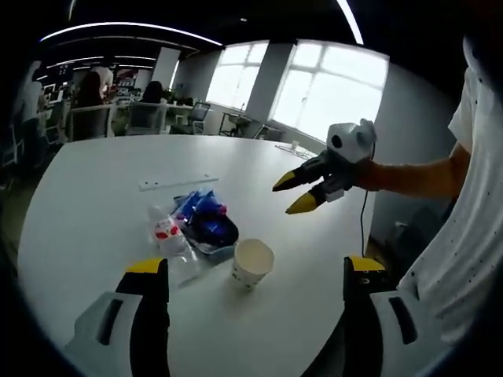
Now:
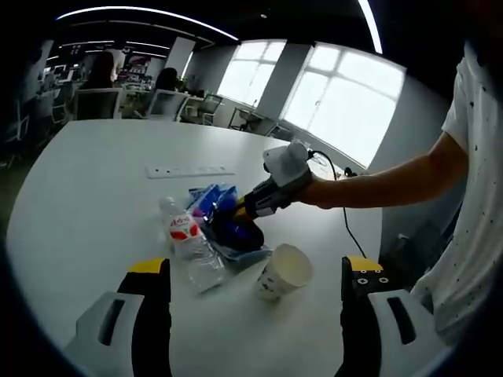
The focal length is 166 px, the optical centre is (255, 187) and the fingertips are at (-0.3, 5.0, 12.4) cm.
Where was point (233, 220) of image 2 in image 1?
[210, 221]
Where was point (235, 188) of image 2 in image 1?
[212, 193]
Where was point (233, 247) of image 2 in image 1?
[210, 243]
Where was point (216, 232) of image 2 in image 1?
[196, 232]
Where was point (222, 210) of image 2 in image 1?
[200, 212]
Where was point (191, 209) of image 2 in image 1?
[175, 214]
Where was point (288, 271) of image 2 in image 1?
[250, 261]
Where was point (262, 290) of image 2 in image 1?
[233, 280]
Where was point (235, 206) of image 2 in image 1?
[213, 207]
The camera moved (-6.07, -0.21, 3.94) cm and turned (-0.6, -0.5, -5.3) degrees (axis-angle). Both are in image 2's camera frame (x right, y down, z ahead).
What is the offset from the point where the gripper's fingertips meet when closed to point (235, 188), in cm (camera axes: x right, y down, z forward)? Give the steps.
In image 1: (212, 193)
Lens distortion: small
Without the rotation = (212, 193) rotated by (0.6, 0.5, 5.3) degrees = (213, 187)
Disparity in x = 213 - 235 = -22 px
Pixels from centre = 213 - 255 = -42 px
Depth = (focal length · move right - pixels from centre · move ahead) / disparity = (166 · (-6.07) - (-42) · 3.94) / (-22) = (-1007.62 - (-165.48)) / (-22) = -842.14 / (-22) = 38.3 cm
Right of the camera ≈ -4.8 cm
Down from the camera ≈ 0.3 cm
From the fingertips = (right, down, depth) - fingertips = (-4.8, 0.3, 38.3) - (-0.3, 5.0, 12.4) = (-4.5, -4.7, 25.9) cm
Would the fingertips close on that exact spot? no
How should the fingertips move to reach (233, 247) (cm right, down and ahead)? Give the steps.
In image 1: (210, 243)
Lens distortion: too large to triangulate
Depth ≈ 27.3 cm
Right of the camera ≈ -4.0 cm
Down from the camera ≈ 10.3 cm
From the fingertips = (right, down, depth) - fingertips = (-4.0, 10.3, 27.3) - (-0.3, 5.0, 12.4) = (-3.7, 5.3, 14.9) cm
Would the fingertips close on that exact spot? no
